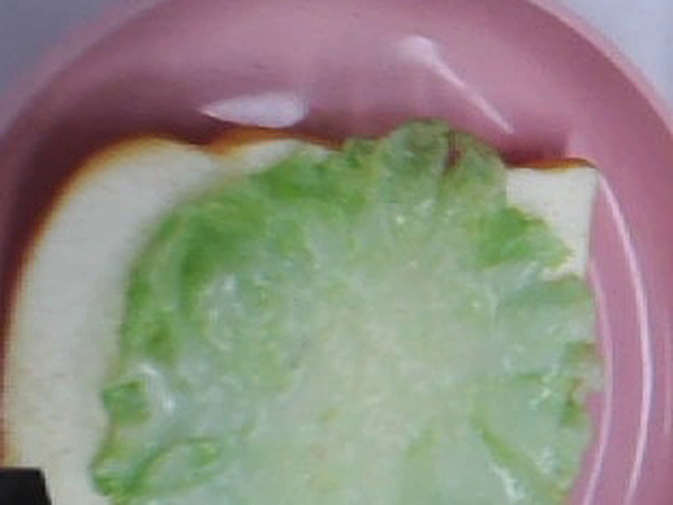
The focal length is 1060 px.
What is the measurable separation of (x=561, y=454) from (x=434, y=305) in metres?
0.051

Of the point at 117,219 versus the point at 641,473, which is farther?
the point at 641,473

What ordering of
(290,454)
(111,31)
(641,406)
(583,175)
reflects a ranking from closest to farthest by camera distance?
(111,31) → (290,454) → (583,175) → (641,406)

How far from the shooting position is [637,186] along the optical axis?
10.32 inches

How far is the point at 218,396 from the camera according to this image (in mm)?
210

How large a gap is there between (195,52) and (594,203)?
0.103 m

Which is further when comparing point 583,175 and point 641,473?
point 641,473

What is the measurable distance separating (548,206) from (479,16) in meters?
0.046

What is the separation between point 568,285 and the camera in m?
0.246

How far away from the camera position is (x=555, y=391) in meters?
0.246

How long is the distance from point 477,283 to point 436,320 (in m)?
0.013

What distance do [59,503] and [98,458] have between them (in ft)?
0.036

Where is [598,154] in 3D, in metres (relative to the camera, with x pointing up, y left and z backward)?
(0.024, -0.065, -0.261)

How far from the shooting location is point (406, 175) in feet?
0.732

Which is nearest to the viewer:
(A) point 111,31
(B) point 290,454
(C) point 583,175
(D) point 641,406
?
(A) point 111,31

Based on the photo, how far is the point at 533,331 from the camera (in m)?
0.242

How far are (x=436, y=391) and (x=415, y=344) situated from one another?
1.2 cm

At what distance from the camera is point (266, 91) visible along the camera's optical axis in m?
0.233

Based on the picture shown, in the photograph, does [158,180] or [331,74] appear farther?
[331,74]

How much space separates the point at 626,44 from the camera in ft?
0.926

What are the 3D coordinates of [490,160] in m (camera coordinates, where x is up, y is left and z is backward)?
(0.020, -0.034, -0.234)

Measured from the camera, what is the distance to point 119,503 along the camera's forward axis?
207 millimetres

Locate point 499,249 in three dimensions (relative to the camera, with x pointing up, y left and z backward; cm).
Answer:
(0.1, -3.6, -23.6)
